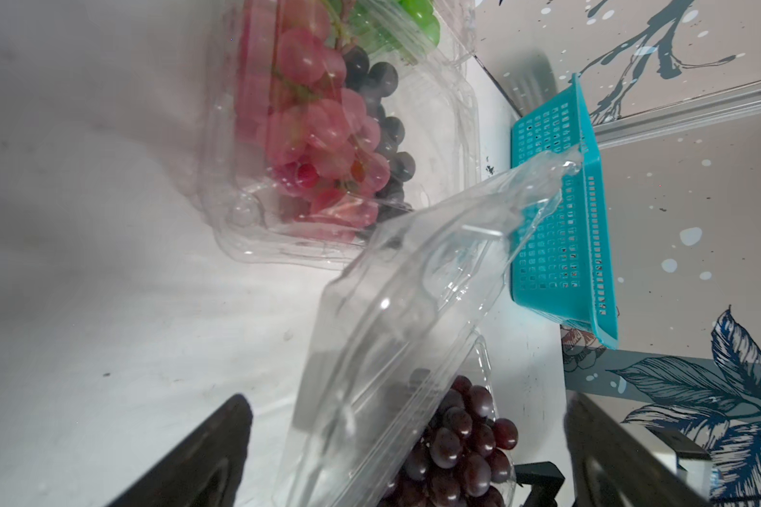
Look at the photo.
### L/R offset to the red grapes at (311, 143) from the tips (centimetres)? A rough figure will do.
From here, 4 centimetres left.

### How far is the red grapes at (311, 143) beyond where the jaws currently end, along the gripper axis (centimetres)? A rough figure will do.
The red grapes at (311, 143) is 6 centimetres ahead.

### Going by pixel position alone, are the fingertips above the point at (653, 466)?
Yes.

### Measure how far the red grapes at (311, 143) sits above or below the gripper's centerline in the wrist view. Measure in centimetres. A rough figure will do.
Approximately 6 centimetres up.

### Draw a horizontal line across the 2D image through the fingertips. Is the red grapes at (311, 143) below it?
No.

